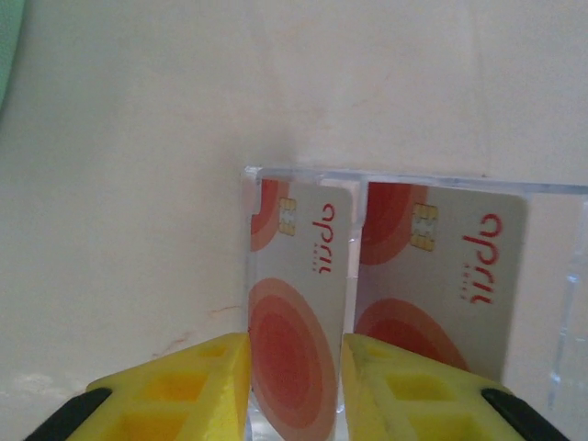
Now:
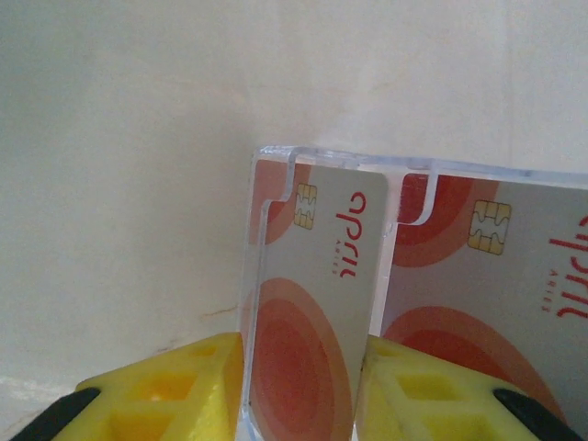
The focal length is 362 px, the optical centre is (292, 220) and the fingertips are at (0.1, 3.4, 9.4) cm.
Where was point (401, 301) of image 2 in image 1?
[367, 295]
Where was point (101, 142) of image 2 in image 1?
[122, 167]
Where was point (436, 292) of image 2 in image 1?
[393, 284]
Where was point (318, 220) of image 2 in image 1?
[298, 227]
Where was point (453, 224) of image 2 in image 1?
[399, 226]
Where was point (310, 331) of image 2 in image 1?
[299, 323]
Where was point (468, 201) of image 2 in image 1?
[408, 205]
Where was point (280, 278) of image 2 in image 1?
[272, 278]
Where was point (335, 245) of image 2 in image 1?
[314, 248]
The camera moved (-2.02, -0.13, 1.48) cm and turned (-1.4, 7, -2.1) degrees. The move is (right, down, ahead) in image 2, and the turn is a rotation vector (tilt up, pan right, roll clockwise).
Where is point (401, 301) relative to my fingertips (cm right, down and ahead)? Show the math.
Match in image 1: (367, 295)
Lens distortion: small
With the camera's turn undone = (367, 295) rotated by (1.4, -7, 2.1) degrees = (319, 286)
Parallax in x = 319 - 401 = -82 px
Pixels from centre = 319 - 292 = 27 px
Depth = (focal length * move right - pixels from centre * move ahead) / parallax = (362 * (-2.02) - 27 * 1.48) / (-82) = (-731.24 - 39.96) / (-82) = -771.2 / (-82) = 9.4 cm
Right of the camera = (x - centre x) * depth / focal length = (401 - 292) * 9.4 / 362 = 2.8 cm
Down from the camera = (y - centre y) * depth / focal length = (301 - 220) * 9.4 / 362 = 2.1 cm
Offset = (right, down, depth) - fingertips = (2.8, 2.1, 9.4) - (0.1, 3.4, 9.4) = (2.7, -1.3, 0.0) cm
Between the fingers? maybe
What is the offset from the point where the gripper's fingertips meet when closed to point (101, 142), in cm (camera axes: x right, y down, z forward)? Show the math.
Match in image 1: (122, 167)
Lens distortion: small
With the camera's turn undone = (122, 167) rotated by (1.4, -7, 2.1) degrees = (66, 146)
Parallax in x = 66 - 101 = -35 px
Pixels from centre = 66 - 292 = -226 px
Depth = (focal length * move right - pixels from centre * move ahead) / parallax = (362 * (-2.02) - (-226) * 1.48) / (-35) = (-731.24 - (-334.48)) / (-35) = -396.76 / (-35) = 11.3 cm
Right of the camera = (x - centre x) * depth / focal length = (101 - 292) * 11.3 / 362 = -6.0 cm
Down from the camera = (y - centre y) * depth / focal length = (142 - 220) * 11.3 / 362 = -2.4 cm
Offset = (right, down, depth) - fingertips = (-6.0, -2.4, 11.3) - (0.1, 3.4, 9.4) = (-6.1, -5.8, 1.9) cm
Between the fingers? no
